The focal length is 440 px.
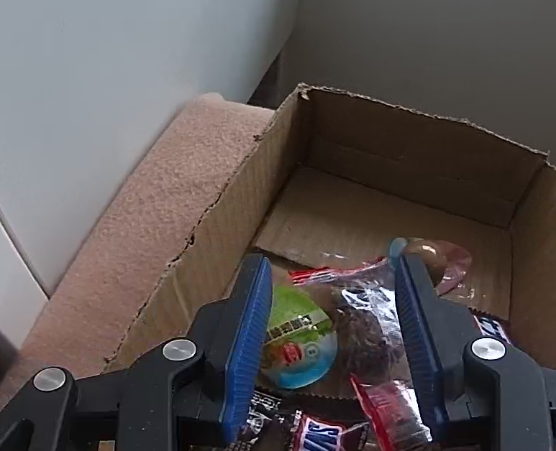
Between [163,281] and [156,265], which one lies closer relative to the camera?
[163,281]

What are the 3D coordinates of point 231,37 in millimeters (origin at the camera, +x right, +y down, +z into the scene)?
(-49, -185, 412)

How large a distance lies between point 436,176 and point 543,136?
0.606 m

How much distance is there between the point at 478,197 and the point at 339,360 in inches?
5.53

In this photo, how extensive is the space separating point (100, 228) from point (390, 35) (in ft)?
1.915

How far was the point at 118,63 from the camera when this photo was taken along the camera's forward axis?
0.236 metres

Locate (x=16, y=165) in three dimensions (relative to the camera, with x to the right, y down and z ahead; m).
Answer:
(-0.120, -0.022, 0.176)

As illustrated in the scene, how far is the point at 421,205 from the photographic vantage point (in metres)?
0.274

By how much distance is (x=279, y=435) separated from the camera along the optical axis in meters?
0.173

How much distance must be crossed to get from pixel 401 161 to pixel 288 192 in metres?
0.073

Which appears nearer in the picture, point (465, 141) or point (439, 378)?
point (439, 378)

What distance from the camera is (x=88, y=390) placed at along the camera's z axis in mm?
76

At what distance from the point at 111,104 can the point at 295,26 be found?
0.527 meters

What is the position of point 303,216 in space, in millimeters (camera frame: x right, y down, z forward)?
(15, -5, 260)

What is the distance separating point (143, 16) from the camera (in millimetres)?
244

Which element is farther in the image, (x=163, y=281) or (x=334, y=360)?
(x=334, y=360)

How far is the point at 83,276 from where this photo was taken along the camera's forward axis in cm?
23.1

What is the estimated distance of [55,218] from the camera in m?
0.219

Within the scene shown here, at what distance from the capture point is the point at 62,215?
22.5 cm

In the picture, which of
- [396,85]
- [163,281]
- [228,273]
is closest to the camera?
[163,281]

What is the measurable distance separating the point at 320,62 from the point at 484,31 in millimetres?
287

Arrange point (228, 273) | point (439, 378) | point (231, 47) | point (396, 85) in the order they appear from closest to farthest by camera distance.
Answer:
point (439, 378) → point (228, 273) → point (231, 47) → point (396, 85)

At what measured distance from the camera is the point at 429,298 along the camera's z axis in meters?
0.092
